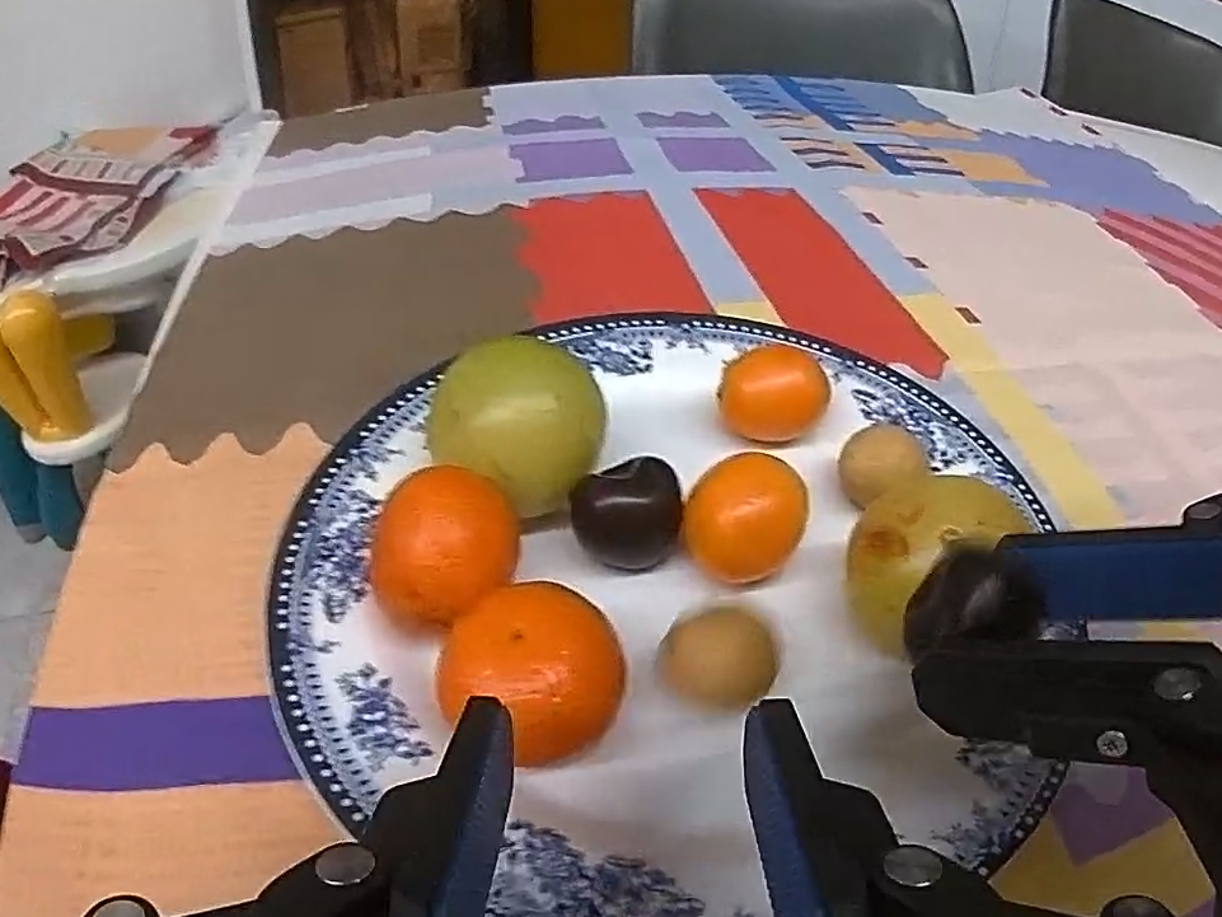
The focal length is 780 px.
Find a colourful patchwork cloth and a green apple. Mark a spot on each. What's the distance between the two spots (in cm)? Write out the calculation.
Colourful patchwork cloth: pixel (1084, 321), depth ≈ 32.5 cm
Green apple: pixel (518, 422), depth ≈ 19.3 cm
Difference in the image plane ≈ 25.9 cm
Depth difference = 32.5 − 19.3 = 13.2 cm
Total distance = √(difference in the image plane² + depth difference²) = √(25.9² + 13.2²) = 29.1 cm
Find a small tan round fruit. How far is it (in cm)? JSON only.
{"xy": [721, 658], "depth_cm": 15.8}
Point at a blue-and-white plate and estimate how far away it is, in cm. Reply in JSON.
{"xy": [333, 753], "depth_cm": 15.7}
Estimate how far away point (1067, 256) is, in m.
0.377
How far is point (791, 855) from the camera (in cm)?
8.7
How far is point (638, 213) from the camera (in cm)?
37.4
